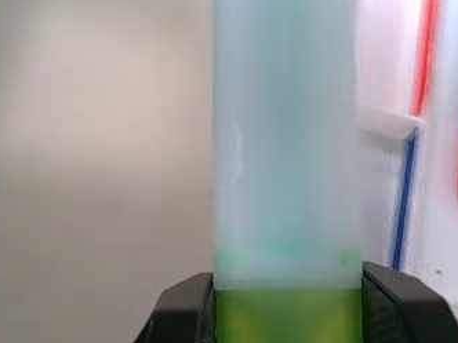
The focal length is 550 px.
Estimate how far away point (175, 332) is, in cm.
7.1
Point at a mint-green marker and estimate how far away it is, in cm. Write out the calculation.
Pixel: (287, 227)
Opposite edges: (215, 204), (353, 201)
Span in the image = √((353 - 215)² + (204 - 201)²) = 138 px
True span ≈ 2.2 cm
Distance = focal length · true span / span in the image = 550 · 2.2 / 138 = 8.8 cm
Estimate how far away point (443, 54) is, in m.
0.21
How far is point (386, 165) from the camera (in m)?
0.20
